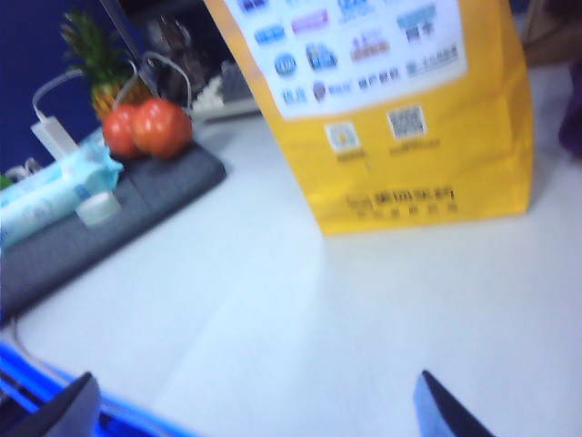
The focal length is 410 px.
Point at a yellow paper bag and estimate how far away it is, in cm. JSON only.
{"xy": [409, 174], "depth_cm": 27.7}
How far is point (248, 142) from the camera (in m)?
0.574
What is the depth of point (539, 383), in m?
0.201
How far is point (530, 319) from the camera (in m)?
0.228
